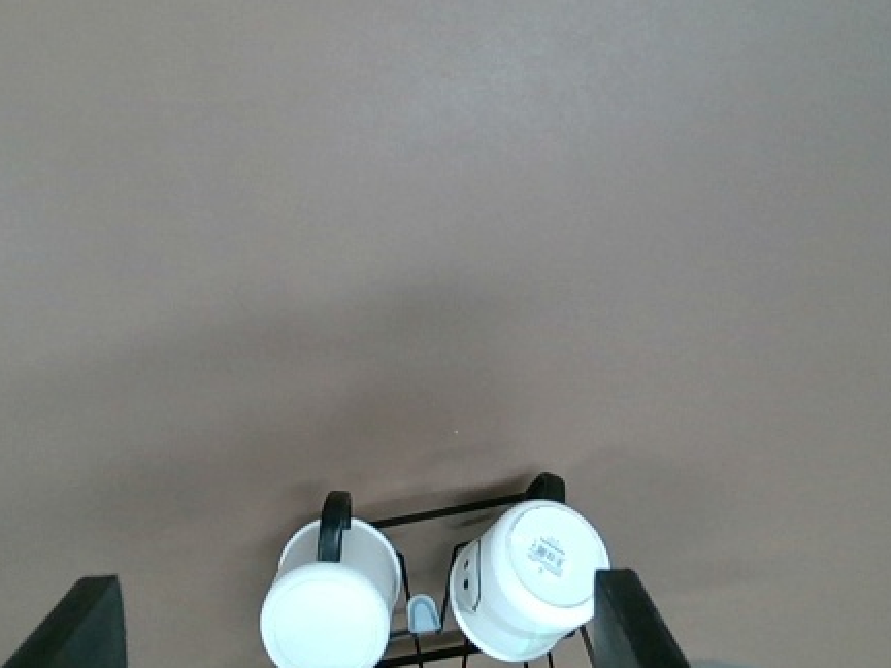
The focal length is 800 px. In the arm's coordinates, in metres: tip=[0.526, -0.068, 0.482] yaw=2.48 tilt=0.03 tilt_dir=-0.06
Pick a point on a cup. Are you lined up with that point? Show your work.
Cup: pixel (520, 582)
Going straight down, the gripper lands at: (411, 289)
Offset right in the image: about 0.072 m
Offset up in the image: about -0.174 m
Image right, in the arm's axes = (cos(yaw), sin(yaw)) = (cos(2.48), sin(2.48)) = (-0.789, 0.614)
Image up, in the arm's axes = (-sin(yaw), cos(yaw)) = (-0.614, -0.789)
Move = offset right * image right + offset up * image up = 0.072 * (-0.789, 0.614) + (-0.174) * (-0.614, -0.789) = (0.050, 0.181) m
Goal = tip + move = (0.526, -0.068) + (0.050, 0.181) = (0.576, 0.113) m
Length of the move = sqrt(0.050^2 + 0.181^2) = 0.188 m
Lined up (within 0.02 m)? 0.188 >= 0.02, so no
